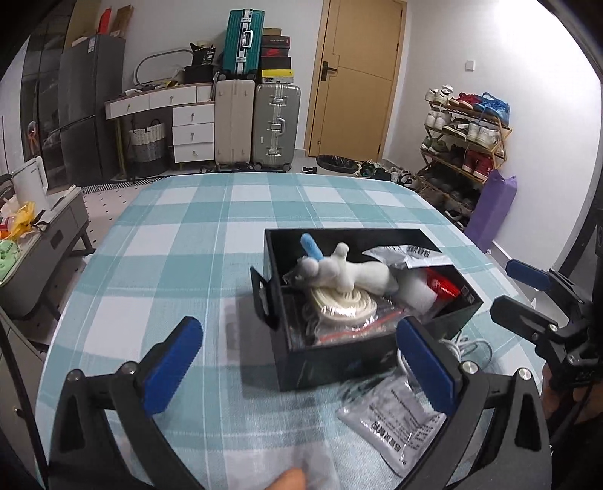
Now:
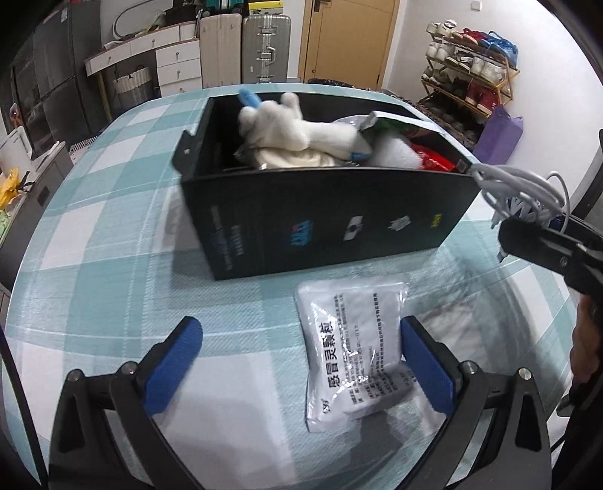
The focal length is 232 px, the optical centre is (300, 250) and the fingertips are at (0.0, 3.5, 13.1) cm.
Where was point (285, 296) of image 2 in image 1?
[334, 401]
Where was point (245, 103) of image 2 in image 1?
[308, 253]
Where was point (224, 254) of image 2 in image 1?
[298, 380]
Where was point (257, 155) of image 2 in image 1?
[314, 293]
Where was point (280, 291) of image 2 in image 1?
[330, 399]
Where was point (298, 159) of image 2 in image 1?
[345, 300]
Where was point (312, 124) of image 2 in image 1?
[354, 266]
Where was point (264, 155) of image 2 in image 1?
[319, 295]
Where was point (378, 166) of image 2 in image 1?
[405, 304]
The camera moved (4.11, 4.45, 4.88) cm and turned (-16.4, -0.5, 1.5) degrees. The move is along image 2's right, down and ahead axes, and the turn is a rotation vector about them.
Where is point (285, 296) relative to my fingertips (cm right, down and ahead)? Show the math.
In image 1: (334, 401)
Lens distortion: too large to triangulate
Estimated depth ≈ 13.5 cm
Right of the camera = (x − centre x) × depth / focal length = (285 − 300) × 13.5 / 232 = -0.9 cm
Down from the camera = (y − centre y) × depth / focal length = (296 − 250) × 13.5 / 232 = 2.7 cm
Offset = (right, down, depth) − fingertips = (-0.9, 2.7, 13.5) − (0.0, 3.5, 13.1) = (-0.9, -0.8, 0.4) cm
If I closed now, would that point be between the fingertips? maybe
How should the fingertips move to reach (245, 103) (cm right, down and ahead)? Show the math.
In image 1: (308, 253)
Lens distortion: too large to triangulate
Estimated depth ≈ 12.4 cm
Right of the camera ≈ -3.5 cm
Down from the camera ≈ -9.4 cm
Offset = (right, down, depth) − fingertips = (-3.5, -9.4, 12.4) − (0.0, 3.5, 13.1) = (-3.5, -12.9, -0.7) cm
If I closed now, would that point be between the fingertips? no
